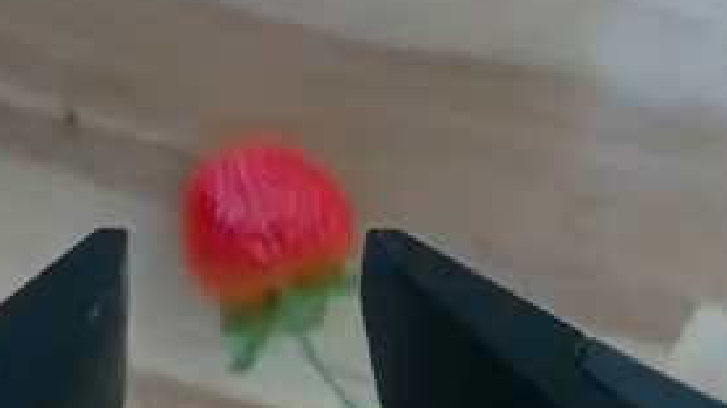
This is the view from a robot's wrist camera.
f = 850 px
For this image, is the spot at pixel [171, 43] less than 30cm away from the camera? Answer: Yes.
Tell me which of the spot at pixel [116, 401] and the spot at pixel [281, 66] is more distant from the lens. Answer: The spot at pixel [281, 66].
please estimate depth for the spot at pixel [254, 268]
(in cm) Answer: 13.8cm.
How far back from the lens is the spot at pixel [158, 134]? (in cm) Answer: 13.5cm.
distance camera the spot at pixel [393, 79]
(in cm) Answer: 13.7cm.
What distance is there between the spot at pixel [281, 66] and the spot at pixel [158, 134]? (in cm) Answer: 2.3cm.
